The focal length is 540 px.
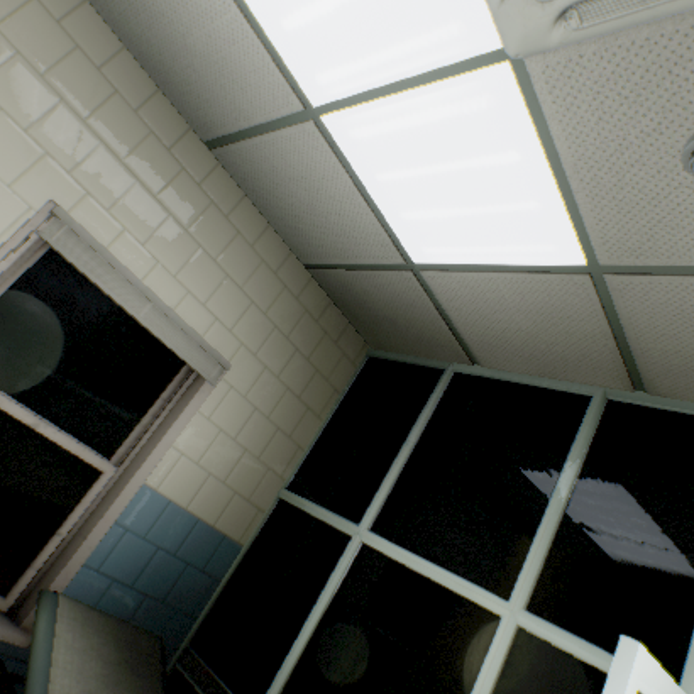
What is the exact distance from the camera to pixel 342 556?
10.5 feet

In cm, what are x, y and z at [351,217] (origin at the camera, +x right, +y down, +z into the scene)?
(3, -71, 292)

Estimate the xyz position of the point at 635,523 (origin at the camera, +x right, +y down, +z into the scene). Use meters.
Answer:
(1.32, 0.80, 2.50)

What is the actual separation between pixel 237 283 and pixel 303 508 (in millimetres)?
1528

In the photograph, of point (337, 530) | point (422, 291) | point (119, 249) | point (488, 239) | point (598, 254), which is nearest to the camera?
point (598, 254)

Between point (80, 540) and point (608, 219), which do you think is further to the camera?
point (80, 540)

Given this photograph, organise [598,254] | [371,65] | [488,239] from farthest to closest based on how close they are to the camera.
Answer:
[488,239], [598,254], [371,65]

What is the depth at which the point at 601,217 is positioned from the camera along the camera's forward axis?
6.69 feet

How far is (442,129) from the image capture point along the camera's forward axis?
2094 mm

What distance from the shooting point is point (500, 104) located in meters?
1.87

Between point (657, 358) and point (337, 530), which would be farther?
point (337, 530)

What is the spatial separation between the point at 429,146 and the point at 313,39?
24.1 inches

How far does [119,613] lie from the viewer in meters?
3.15

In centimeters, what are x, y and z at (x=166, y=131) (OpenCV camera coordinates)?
(-100, -121, 297)

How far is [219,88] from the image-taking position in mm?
2619

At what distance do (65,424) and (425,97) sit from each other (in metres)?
2.48

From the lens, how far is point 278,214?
3313 millimetres

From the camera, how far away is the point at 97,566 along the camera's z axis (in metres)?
3.02

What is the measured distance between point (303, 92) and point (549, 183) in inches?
44.1

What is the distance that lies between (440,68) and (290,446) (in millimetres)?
2691

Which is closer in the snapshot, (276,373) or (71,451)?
(71,451)

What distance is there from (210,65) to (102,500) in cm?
237

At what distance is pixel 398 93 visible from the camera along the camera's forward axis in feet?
6.81
